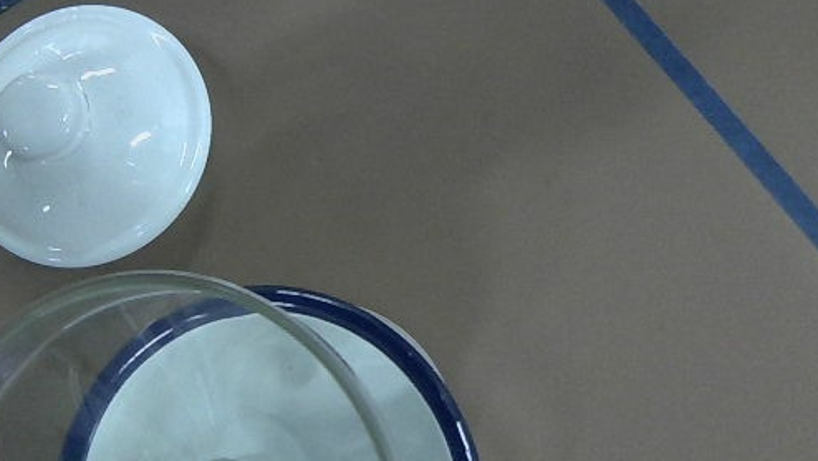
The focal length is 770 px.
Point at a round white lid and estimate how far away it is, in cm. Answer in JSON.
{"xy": [81, 125], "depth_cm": 30.2}
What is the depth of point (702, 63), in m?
0.29
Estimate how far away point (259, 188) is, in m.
0.31
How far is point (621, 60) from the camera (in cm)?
29.9
